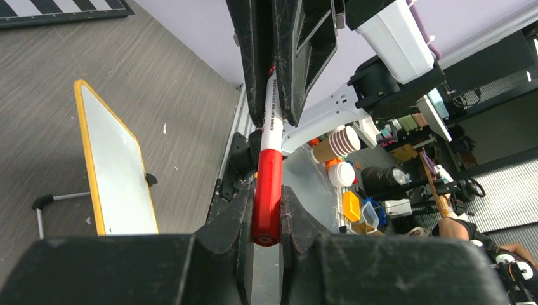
Which one is more in the foreground, the whiteboard at x=124, y=212 or the marker? Answer in JSON. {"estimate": "marker"}
The marker at x=266, y=211 from the whiteboard at x=124, y=212, distance? [centimeters] Answer in JSON. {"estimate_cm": 26.3}
Planning a pinch grasp on the marker: how wide is it? [centimeters] Answer in JSON. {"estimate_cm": 1.1}
